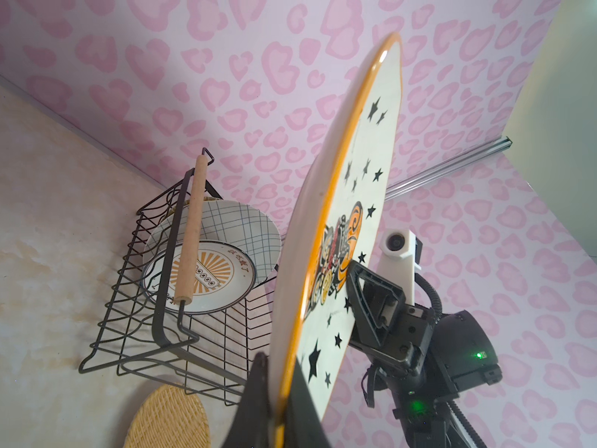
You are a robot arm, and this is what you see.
**Question:** I need to know: is the point at (530, 288) nearer the camera than the point at (12, 31) is?
**Answer:** no

**Question:** I need to know: is the point at (223, 246) nearer the camera than the point at (251, 173) is?
**Answer:** yes

**Question:** I need to know: is the point at (351, 167) nearer the camera than the point at (63, 195) is?
**Answer:** yes

**Question:** How far is the point at (484, 58) from where the picture was taken? In inches, please. Roughly is fine.
**Answer:** about 25 inches

